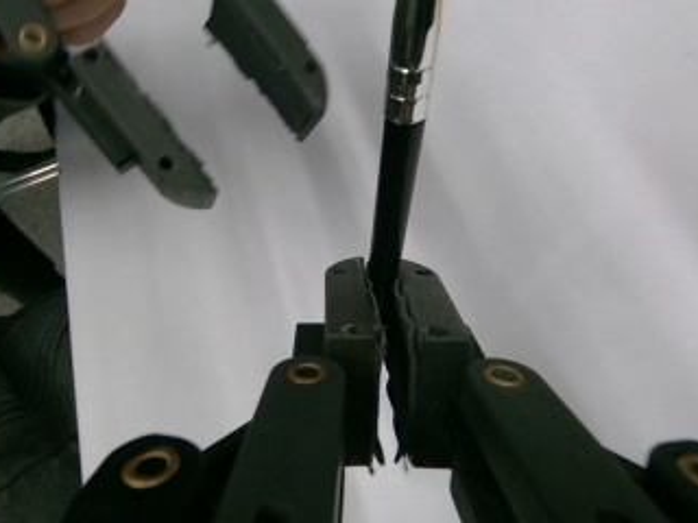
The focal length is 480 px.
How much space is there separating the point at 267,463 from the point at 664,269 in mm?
182

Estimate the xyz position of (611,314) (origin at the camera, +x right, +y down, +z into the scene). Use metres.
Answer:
(0.096, 0.020, 0.177)

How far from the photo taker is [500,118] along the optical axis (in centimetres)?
21.9

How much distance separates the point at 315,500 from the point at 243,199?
190mm

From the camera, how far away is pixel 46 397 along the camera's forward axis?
275mm

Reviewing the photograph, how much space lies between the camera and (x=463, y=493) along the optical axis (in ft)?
0.231

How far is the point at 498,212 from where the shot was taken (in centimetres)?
20.1

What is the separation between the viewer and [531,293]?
185 mm

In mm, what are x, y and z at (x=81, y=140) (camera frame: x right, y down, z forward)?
(-148, -67, 256)

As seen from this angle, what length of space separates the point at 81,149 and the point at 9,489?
17.6cm

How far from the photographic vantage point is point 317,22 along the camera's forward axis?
0.262 m

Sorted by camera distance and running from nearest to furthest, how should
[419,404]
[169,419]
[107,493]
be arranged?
[107,493] < [419,404] < [169,419]

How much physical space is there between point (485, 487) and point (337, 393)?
0.023 metres

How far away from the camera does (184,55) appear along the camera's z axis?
0.883ft

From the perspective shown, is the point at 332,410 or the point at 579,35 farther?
the point at 579,35

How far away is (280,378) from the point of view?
0.226ft

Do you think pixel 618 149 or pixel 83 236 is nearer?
pixel 618 149
